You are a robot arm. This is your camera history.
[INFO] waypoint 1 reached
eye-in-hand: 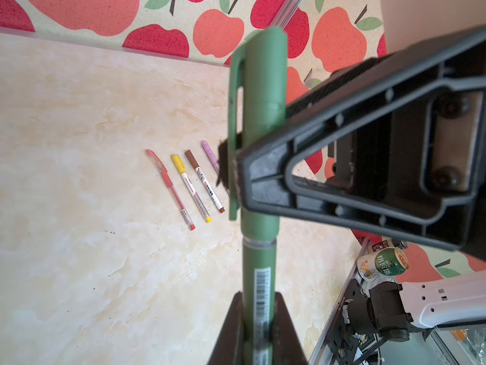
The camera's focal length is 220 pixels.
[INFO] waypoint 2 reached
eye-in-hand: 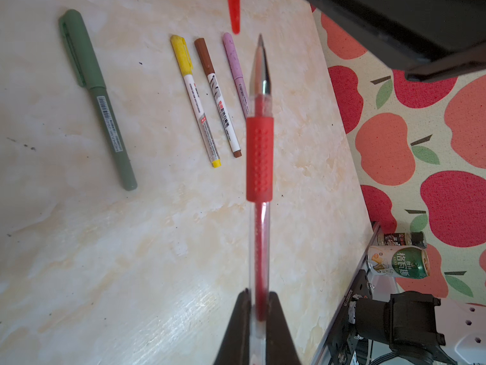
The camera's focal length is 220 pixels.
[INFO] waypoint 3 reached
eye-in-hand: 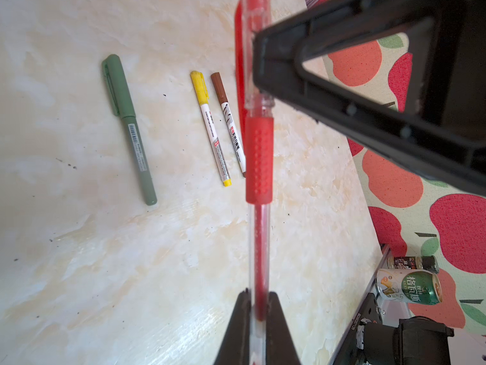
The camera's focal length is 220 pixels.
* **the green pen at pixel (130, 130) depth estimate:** 20.8 centimeters
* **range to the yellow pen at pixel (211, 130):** 27.0 centimeters
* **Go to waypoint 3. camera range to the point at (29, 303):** 15.4 centimeters
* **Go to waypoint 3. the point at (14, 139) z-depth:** 16.6 centimeters
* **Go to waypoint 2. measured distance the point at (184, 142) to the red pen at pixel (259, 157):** 17.5 centimeters
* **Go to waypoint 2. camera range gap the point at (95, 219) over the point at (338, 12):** 9.9 centimeters
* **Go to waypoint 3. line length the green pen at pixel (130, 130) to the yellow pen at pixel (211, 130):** 9.2 centimeters
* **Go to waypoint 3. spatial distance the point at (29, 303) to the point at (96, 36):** 21.7 centimeters
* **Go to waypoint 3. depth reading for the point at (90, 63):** 20.8 centimeters
